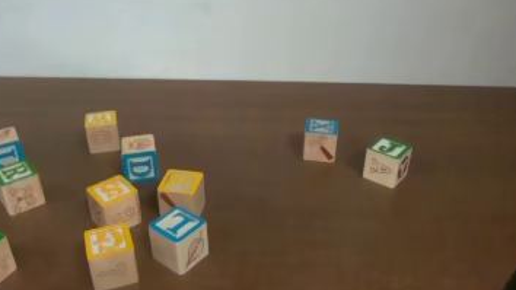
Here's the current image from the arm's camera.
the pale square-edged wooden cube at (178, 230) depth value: 0.326 m.
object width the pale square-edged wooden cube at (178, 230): 0.045 m.
